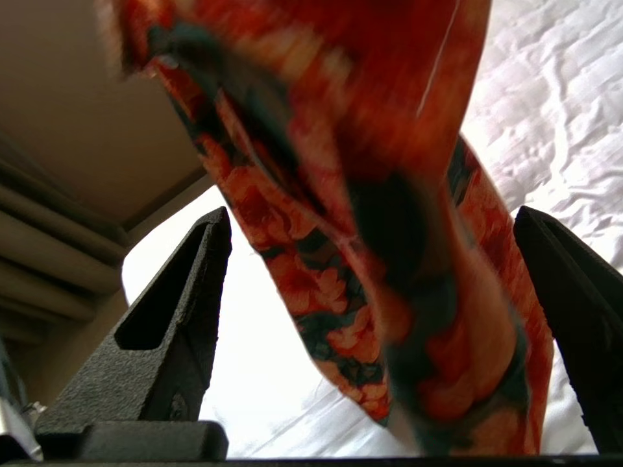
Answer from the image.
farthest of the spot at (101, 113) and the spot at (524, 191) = the spot at (101, 113)
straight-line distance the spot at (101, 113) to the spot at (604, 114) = 1.47 m
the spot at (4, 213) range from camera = 1.32 m
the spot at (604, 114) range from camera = 0.71 m
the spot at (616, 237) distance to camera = 0.61 m
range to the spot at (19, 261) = 1.39 m
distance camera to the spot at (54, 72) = 1.33 m
